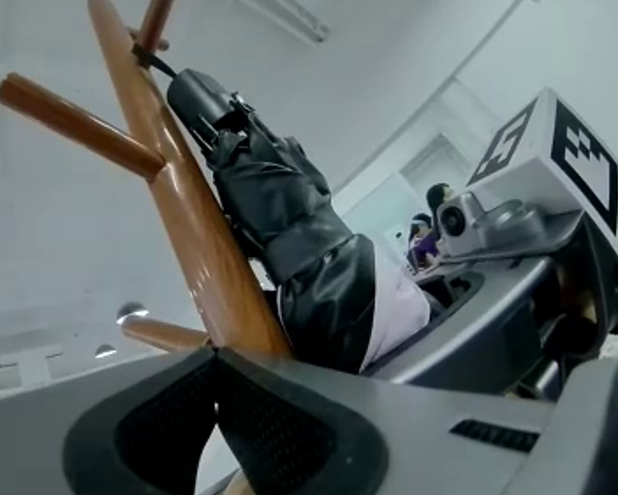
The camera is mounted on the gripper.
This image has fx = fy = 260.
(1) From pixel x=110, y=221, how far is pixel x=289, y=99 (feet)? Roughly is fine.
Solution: 10 feet
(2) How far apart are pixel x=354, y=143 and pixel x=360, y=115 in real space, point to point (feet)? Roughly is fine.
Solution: 1 foot
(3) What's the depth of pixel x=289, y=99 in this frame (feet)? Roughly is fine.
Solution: 9 feet
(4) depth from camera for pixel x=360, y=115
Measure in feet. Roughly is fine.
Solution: 9 feet
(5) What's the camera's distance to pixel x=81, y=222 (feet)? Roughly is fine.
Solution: 9 feet
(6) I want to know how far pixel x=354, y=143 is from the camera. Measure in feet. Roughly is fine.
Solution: 9 feet
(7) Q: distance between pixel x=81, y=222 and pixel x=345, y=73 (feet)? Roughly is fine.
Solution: 12 feet
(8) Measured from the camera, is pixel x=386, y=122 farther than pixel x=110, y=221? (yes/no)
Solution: No
